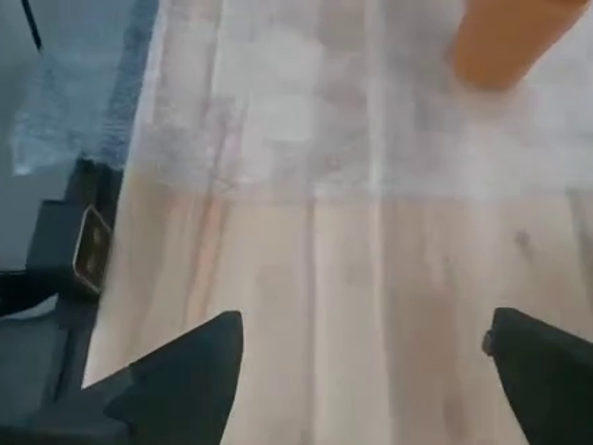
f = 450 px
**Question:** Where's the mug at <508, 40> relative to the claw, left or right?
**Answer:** right

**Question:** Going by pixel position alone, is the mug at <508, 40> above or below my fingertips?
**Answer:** above

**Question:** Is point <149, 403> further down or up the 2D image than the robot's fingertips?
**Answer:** down

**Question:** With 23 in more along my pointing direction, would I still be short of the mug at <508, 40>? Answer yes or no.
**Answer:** no

